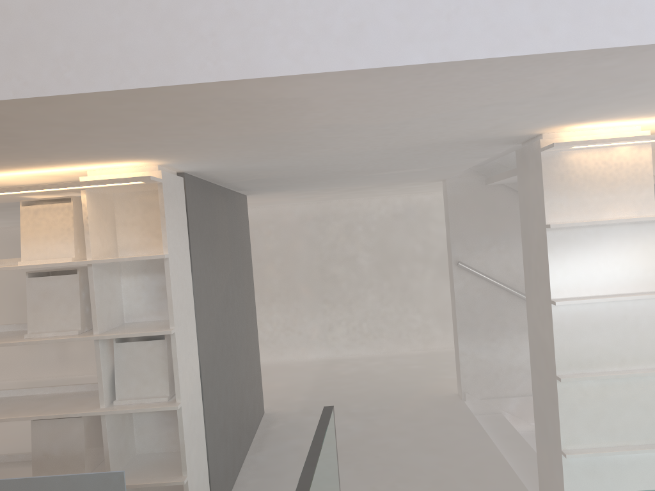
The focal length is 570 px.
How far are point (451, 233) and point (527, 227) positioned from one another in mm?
1956

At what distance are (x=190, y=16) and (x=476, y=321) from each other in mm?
3898

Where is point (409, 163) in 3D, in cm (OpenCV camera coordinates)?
(47, -47, 324)

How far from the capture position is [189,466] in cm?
255

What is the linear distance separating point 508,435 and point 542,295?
201 centimetres

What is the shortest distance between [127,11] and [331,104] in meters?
0.57

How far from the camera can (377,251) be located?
6607 mm

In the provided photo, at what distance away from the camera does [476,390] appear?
15.3 feet

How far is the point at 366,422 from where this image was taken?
4.31m

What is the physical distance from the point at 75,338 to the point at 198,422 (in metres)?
0.72

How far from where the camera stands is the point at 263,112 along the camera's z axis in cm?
161

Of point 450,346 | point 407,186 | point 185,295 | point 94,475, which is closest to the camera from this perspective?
point 94,475

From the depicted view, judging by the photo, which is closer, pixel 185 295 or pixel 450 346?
pixel 185 295

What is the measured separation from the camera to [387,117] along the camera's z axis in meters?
1.84

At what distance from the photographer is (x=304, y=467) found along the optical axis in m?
1.05

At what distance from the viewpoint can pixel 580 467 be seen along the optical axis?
247 cm

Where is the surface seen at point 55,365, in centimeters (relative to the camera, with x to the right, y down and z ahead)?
(-322, 142, 673)

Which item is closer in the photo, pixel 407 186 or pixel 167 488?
pixel 167 488

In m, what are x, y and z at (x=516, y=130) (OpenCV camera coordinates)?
(0.77, -0.47, 2.31)

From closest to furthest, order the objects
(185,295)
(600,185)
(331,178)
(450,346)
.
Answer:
(600,185) → (185,295) → (331,178) → (450,346)

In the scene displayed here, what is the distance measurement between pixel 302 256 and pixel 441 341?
1905 millimetres

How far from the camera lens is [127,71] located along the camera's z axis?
4.15 ft

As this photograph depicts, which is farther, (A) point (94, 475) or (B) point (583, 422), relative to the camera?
(B) point (583, 422)
